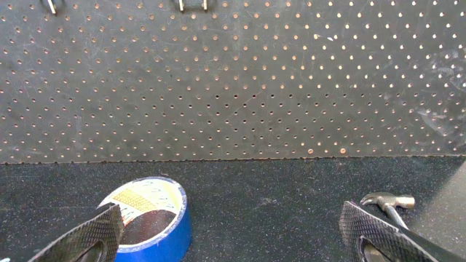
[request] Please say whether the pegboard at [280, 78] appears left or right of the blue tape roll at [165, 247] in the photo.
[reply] right
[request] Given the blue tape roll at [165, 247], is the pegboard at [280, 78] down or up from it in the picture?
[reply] up
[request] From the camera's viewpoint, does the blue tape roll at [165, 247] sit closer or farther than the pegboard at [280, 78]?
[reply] closer
